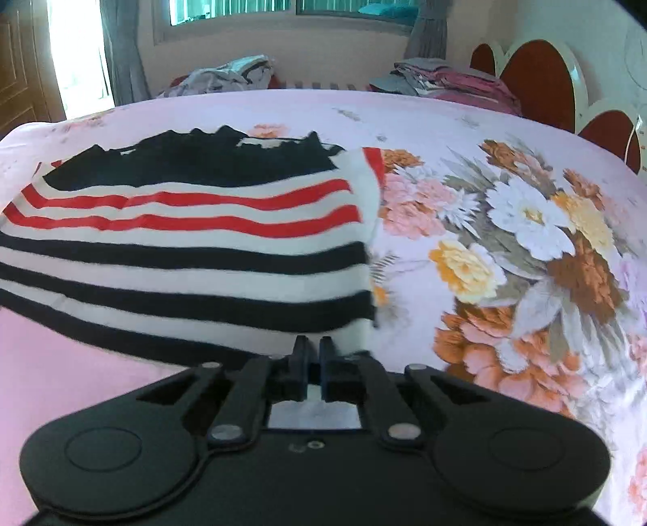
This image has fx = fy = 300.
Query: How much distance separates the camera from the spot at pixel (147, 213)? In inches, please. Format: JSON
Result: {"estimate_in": 8.7}
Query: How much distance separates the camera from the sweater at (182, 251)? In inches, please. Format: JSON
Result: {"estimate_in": 7.9}
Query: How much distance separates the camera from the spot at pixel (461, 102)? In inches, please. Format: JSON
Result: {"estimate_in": 31.9}
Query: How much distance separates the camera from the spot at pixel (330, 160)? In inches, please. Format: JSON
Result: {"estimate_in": 10.9}
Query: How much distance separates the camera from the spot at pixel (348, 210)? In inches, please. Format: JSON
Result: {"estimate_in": 8.5}
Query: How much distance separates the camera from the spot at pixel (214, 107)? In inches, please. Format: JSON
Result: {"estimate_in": 16.9}
